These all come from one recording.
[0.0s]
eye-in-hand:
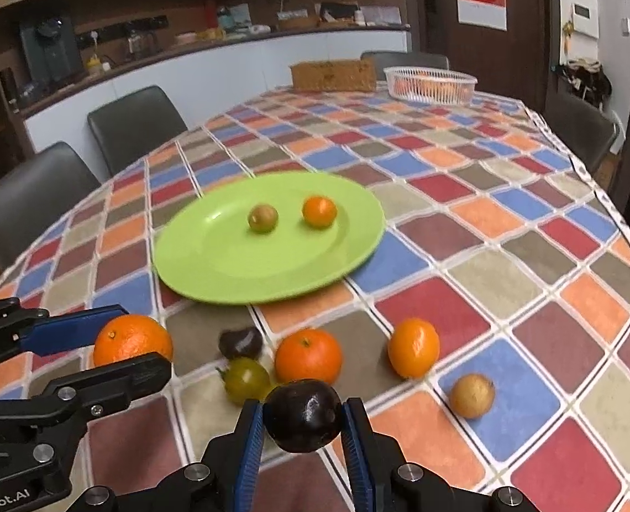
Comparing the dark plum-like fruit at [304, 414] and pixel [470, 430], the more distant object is pixel [470, 430].
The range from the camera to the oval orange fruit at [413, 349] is 19 centimetres.
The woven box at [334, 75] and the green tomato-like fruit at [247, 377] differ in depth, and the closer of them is the green tomato-like fruit.
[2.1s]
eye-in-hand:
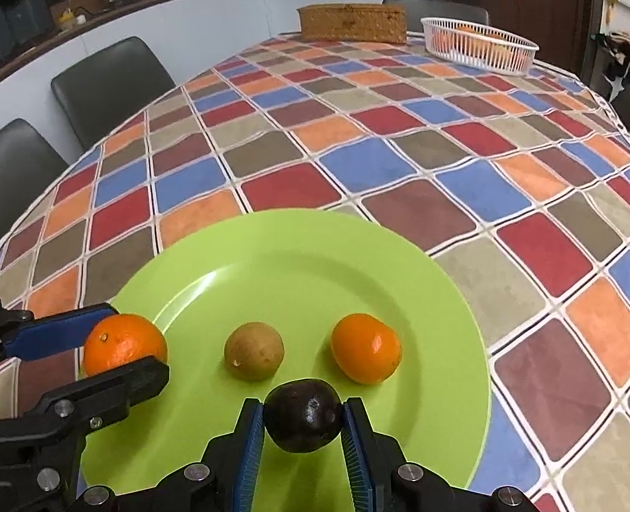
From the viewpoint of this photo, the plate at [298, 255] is 21 centimetres away.
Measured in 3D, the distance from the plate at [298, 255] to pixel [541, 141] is 35 centimetres.
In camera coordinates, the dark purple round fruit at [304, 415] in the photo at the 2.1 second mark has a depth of 10 centimetres.
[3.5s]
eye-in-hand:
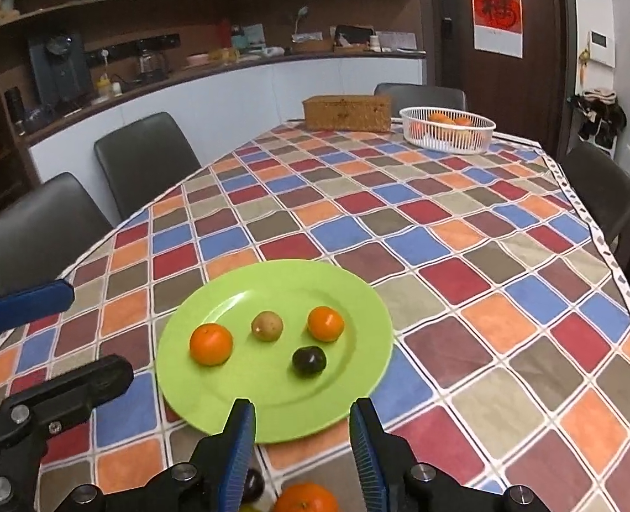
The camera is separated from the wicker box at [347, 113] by 95 centimetres.
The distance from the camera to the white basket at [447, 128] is 72 centimetres.
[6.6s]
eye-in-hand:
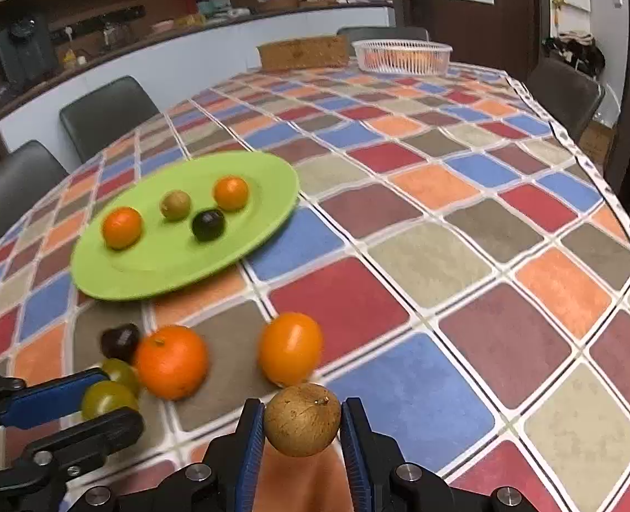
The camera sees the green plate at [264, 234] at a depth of 23 centimetres.
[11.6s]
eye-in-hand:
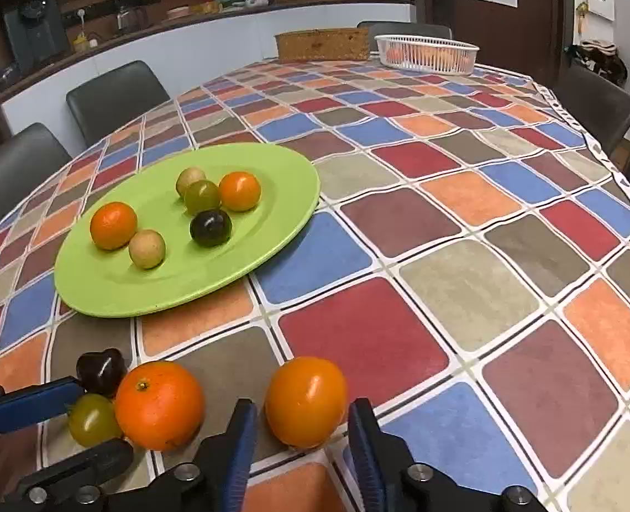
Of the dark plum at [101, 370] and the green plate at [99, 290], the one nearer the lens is the dark plum.
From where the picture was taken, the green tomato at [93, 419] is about 12 centimetres away.
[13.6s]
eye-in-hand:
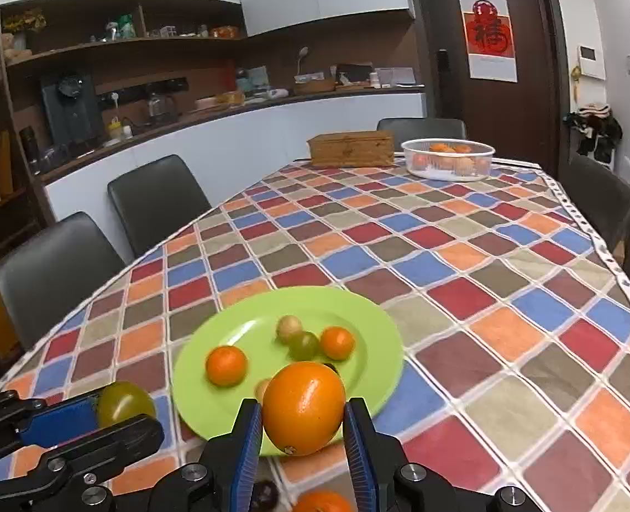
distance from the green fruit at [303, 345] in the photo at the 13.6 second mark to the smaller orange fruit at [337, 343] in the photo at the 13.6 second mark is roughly 3 centimetres
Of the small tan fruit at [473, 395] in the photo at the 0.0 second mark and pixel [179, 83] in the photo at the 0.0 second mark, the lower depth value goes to the small tan fruit at [473, 395] in the photo at the 0.0 second mark.
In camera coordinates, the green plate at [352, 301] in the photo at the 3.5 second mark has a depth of 33 centimetres.
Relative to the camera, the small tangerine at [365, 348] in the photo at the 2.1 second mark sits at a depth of 14 centimetres.
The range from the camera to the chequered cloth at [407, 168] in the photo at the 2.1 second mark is 29 centimetres.
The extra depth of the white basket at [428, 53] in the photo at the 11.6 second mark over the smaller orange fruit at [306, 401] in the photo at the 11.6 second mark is 57 centimetres.
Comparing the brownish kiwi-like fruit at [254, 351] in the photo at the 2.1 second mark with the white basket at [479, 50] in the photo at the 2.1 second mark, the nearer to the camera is the brownish kiwi-like fruit.
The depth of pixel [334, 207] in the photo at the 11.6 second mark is 25 centimetres.
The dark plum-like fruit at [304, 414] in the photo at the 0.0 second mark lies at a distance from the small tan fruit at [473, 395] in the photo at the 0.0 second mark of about 11 centimetres.
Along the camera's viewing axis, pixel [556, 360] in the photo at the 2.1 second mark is 16 centimetres out.
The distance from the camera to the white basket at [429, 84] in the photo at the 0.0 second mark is 79 centimetres.
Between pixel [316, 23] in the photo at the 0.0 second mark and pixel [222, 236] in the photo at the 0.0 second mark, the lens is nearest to pixel [222, 236] in the photo at the 0.0 second mark.
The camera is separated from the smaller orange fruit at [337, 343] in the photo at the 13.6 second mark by 30 centimetres.
